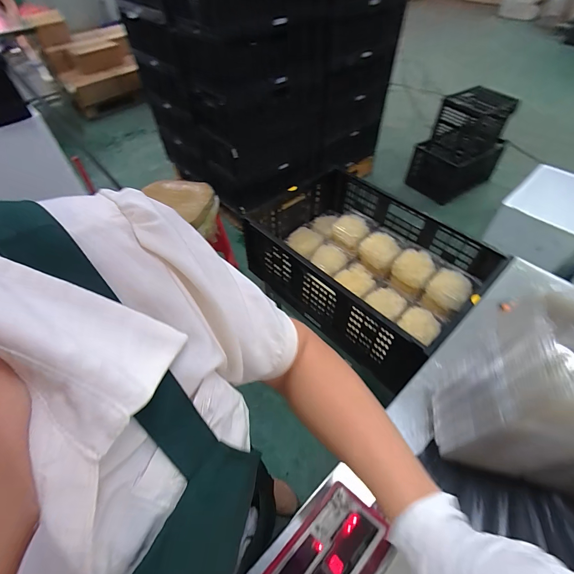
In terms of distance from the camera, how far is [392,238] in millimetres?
952

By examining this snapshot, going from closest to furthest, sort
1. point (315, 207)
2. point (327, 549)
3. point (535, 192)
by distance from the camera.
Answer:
point (327, 549) < point (315, 207) < point (535, 192)

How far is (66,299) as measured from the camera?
172 millimetres

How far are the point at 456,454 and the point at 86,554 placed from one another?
46.9 cm

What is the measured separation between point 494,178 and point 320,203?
1.875 meters

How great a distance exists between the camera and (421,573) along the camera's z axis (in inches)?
8.87

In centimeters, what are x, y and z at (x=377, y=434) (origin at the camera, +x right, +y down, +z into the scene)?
(8.2, 13.4, 28.9)

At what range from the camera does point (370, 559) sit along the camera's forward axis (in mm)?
365

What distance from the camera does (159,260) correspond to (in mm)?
204

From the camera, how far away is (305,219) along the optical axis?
3.576ft

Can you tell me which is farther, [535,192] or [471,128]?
[471,128]

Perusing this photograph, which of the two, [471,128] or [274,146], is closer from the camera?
[274,146]

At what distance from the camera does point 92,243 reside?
185 millimetres

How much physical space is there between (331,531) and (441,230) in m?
0.762

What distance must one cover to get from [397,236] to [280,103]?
885 mm

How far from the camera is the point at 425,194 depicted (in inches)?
90.02

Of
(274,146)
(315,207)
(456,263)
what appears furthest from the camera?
(274,146)

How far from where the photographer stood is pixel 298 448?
1.203 metres

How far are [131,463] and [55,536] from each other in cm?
4.6

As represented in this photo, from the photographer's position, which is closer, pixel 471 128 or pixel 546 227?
pixel 546 227

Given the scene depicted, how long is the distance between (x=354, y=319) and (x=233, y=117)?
117.3 cm

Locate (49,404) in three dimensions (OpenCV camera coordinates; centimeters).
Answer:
(-11.6, 5.8, 15.5)

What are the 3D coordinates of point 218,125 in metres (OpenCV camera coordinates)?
(-0.326, -0.766, 1.510)
